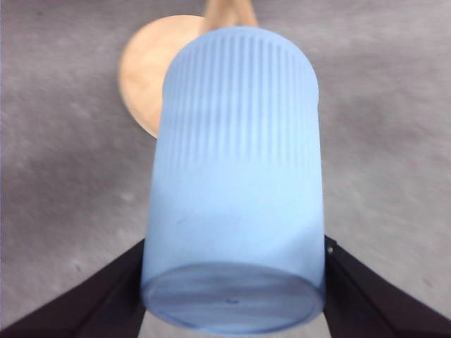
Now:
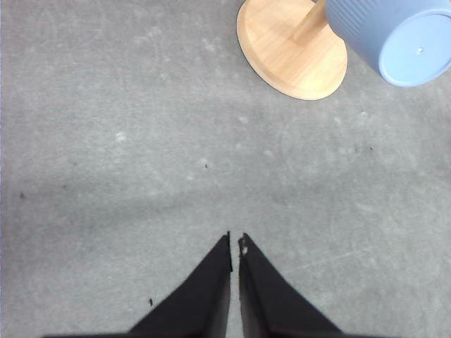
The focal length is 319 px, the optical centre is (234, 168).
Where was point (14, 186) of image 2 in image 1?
out of view
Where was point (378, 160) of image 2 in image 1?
hidden
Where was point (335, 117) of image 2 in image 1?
hidden
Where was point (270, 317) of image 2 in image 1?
on the gripper
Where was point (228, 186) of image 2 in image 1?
hidden
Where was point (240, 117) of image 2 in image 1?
[123, 194]
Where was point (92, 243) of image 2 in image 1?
out of view
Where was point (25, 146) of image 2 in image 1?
out of view
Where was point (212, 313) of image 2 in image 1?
on the gripper
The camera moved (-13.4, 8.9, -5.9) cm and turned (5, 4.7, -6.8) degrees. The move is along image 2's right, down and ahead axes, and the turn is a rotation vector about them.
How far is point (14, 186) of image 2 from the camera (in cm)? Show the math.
Match in image 1: out of view, so can't triangulate
Depth ≈ 24.0 cm
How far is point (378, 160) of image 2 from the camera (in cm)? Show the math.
Match in image 1: hidden, so can't triangulate
Depth ≈ 39.8 cm
